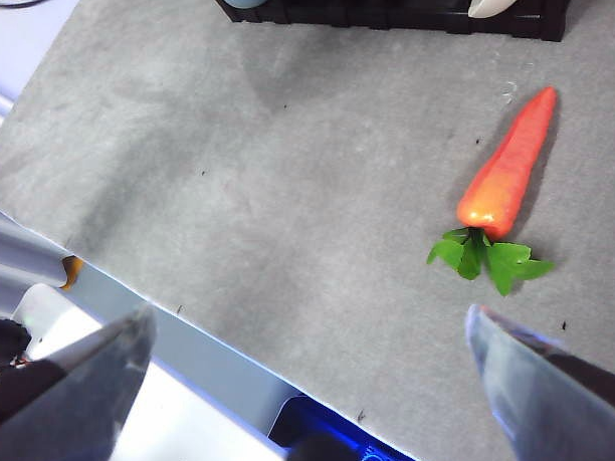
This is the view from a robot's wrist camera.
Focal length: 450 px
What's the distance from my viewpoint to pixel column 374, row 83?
46.4 centimeters
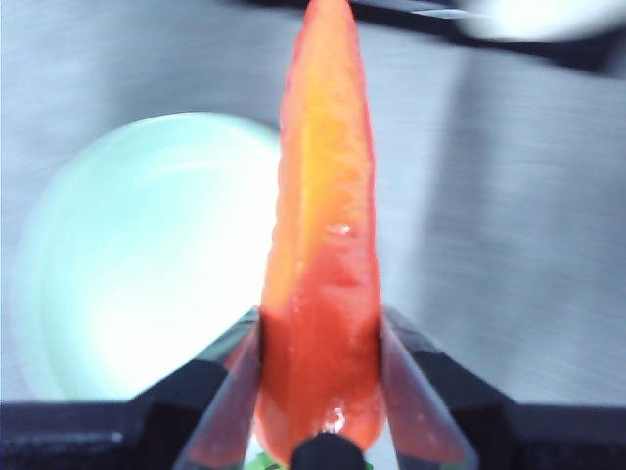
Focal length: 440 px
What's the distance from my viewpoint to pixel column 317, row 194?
12.5 centimeters
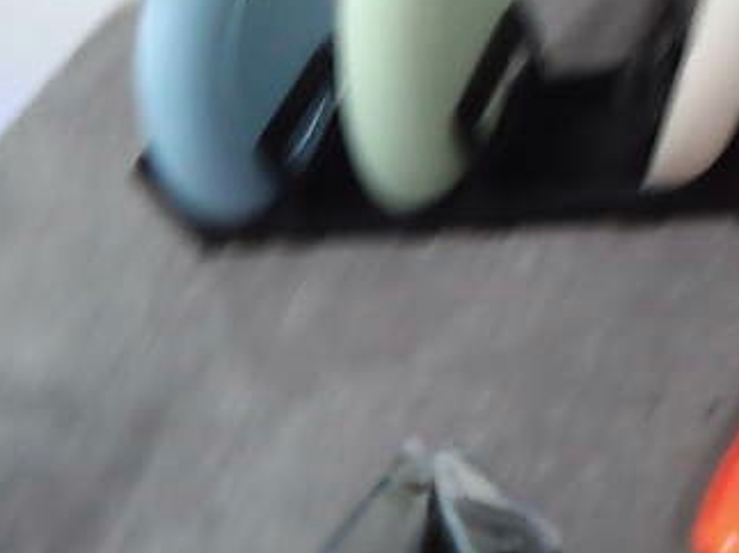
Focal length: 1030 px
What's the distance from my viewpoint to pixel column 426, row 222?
58.2 centimeters
